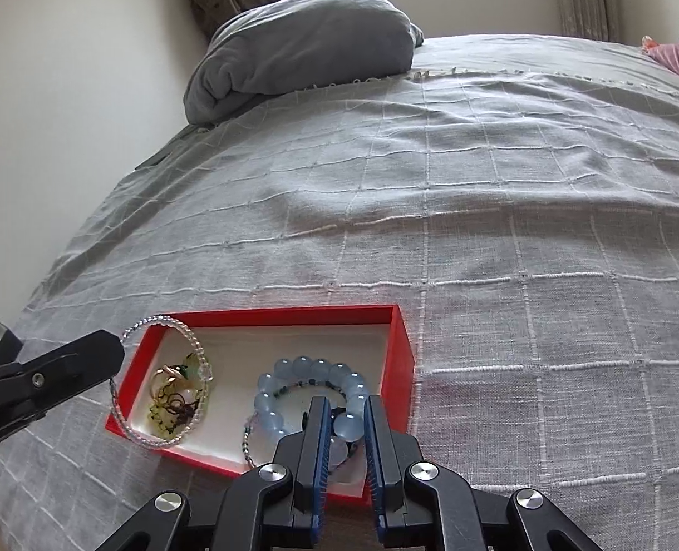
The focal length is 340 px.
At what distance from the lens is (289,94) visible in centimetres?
71.5

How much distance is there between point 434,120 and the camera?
437 mm

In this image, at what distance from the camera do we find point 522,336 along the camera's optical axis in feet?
0.62

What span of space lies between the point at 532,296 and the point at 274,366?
6.71 inches

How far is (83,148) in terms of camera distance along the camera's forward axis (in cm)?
114.1

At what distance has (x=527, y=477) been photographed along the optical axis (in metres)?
0.13

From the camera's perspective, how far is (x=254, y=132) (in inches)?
25.05

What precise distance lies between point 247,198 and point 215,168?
0.18m

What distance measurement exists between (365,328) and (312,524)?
0.383 feet

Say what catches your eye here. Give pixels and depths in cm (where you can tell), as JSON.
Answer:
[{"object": "red-rimmed box", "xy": [402, 351], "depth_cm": 16.5}, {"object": "clear bead bracelet", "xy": [162, 324]}, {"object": "grey folded blanket", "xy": [301, 39], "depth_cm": 64.3}, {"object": "blue bead bracelet", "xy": [313, 373]}]

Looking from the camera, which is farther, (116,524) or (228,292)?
(228,292)

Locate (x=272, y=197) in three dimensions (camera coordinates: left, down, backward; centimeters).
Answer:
(7.9, -9.5, -39.9)

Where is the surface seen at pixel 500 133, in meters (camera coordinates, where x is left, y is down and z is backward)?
(-0.190, -0.177, -0.358)

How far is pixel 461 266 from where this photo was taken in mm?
243

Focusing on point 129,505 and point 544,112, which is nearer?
point 129,505

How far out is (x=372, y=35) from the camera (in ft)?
2.07

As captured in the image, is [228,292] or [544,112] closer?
[228,292]

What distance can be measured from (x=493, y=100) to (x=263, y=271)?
0.45 m
